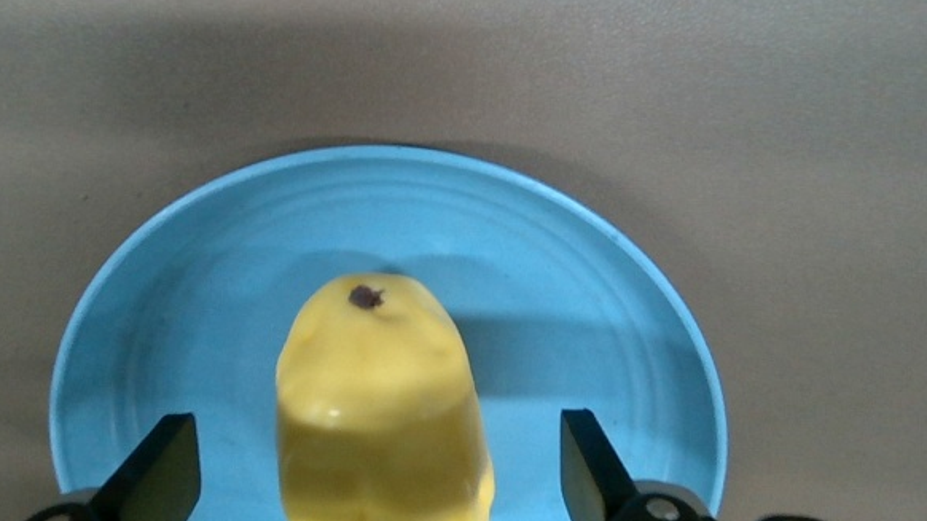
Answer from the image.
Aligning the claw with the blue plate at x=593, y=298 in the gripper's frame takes 6.0 centimeters right and 3.1 centimeters up.
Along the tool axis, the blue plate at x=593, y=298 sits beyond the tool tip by 1.6 centimeters.
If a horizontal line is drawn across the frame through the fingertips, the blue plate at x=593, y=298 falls above it.
